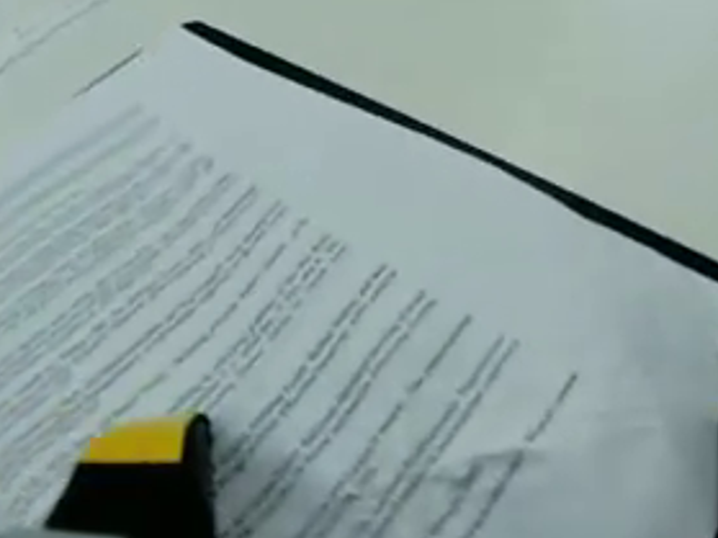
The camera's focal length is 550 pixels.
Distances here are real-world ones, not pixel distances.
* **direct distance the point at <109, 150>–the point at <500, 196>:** 0.157m
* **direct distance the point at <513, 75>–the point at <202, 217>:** 0.139m
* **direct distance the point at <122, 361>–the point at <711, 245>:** 0.186m
